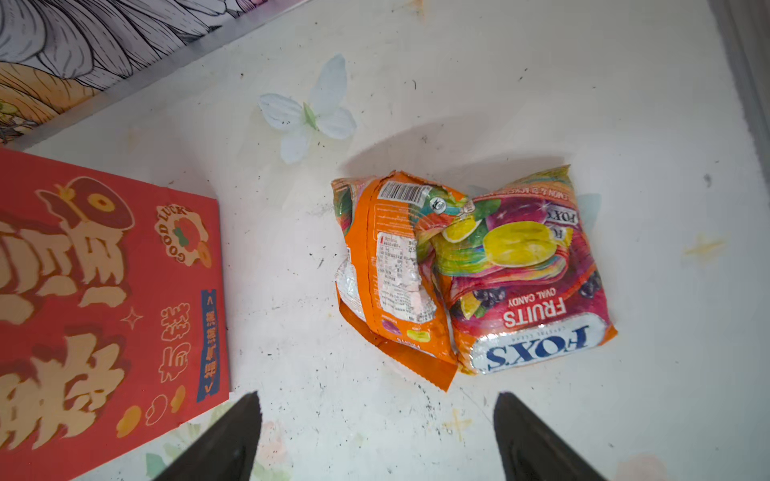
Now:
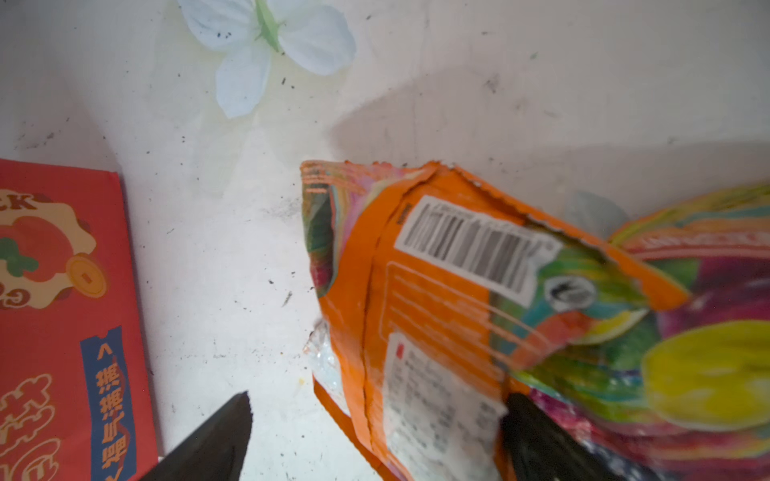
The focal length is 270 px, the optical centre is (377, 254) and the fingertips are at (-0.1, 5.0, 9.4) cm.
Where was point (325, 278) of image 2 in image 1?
[348, 223]
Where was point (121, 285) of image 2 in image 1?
[215, 266]
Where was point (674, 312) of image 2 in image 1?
[492, 219]
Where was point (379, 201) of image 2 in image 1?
[371, 184]
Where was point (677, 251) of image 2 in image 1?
[491, 197]
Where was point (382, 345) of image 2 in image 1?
[375, 243]
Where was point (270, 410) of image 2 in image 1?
[310, 339]
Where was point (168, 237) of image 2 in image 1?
[245, 235]
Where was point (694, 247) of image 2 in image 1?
[498, 194]
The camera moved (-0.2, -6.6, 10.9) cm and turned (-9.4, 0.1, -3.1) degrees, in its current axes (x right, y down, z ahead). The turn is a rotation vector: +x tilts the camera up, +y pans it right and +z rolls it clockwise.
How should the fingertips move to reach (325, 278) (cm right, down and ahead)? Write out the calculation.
In image 1: (348, 223)
Lens distortion: small
Without the rotation = (348, 223) rotated by (9.4, -0.1, 3.1) degrees = (350, 175)
Parallax in y = 175 - 278 = -103 px
Pixels from centre = 175 - 254 = -79 px
Depth = (focal length * move down - pixels from centre * move ahead) / parallax = (270 * (-6.6) - (-79) * 10.9) / (-103) = (-1782 - (-861.1)) / (-103) = -920.9 / (-103) = 8.9 cm
Right of the camera = (x - centre x) * depth / focal length = (325 - 377) * 8.9 / 270 = -1.7 cm
Down from the camera = (y - centre y) * depth / focal length = (278 - 254) * 8.9 / 270 = 0.8 cm
Offset = (right, down, depth) - fingertips = (-1.7, 0.8, 8.9) - (-0.1, 5.0, 9.4) = (-1.6, -4.2, -0.5) cm
Would closing now pinch that exact spot? no
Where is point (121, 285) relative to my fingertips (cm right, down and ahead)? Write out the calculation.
In image 1: (215, 266)
Lens distortion: small
Without the rotation = (215, 266) rotated by (9.4, -0.1, 3.1) degrees = (214, 213)
Parallax in x = 214 - 121 = 93 px
Pixels from centre = 214 - 377 = -163 px
Depth = (focal length * move right - pixels from centre * move ahead) / parallax = (270 * (-0.2) - (-163) * 10.9) / 93 = (-54 - (-1776.7)) / 93 = 1722.7 / 93 = 18.5 cm
Right of the camera ~ -17.6 cm
Down from the camera ~ 1.9 cm
Offset = (right, down, depth) - fingertips = (-17.6, 1.9, 18.5) - (-0.1, 5.0, 9.4) = (-17.5, -3.1, 9.1) cm
Would closing now pinch that exact spot? no
